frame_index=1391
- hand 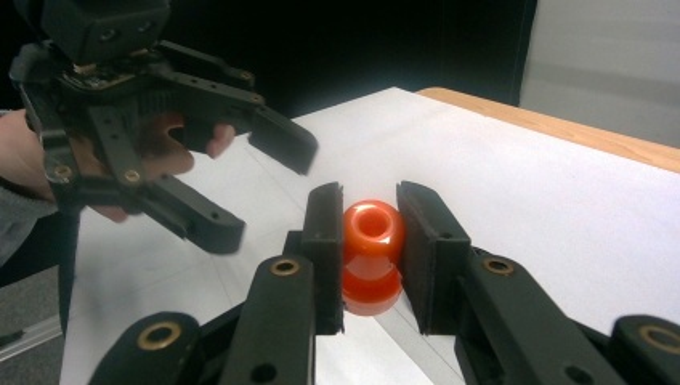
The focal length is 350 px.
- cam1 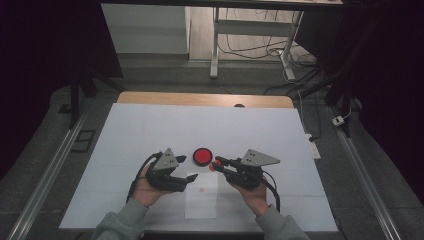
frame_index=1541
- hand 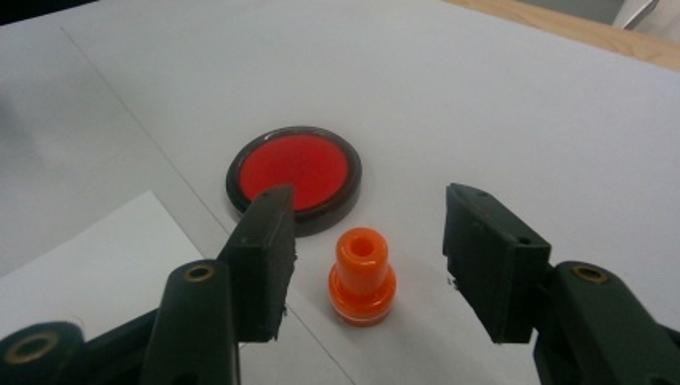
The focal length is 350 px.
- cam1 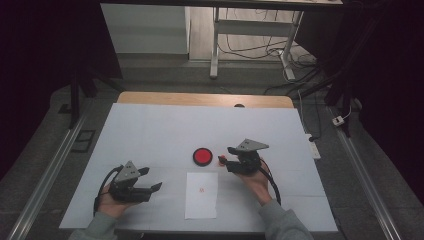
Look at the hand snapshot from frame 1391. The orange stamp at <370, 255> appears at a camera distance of 8.9 cm.
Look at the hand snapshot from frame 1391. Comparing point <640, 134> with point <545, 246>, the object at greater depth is point <640, 134>.
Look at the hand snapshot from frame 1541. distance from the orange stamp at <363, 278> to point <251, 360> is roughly 5.4 cm
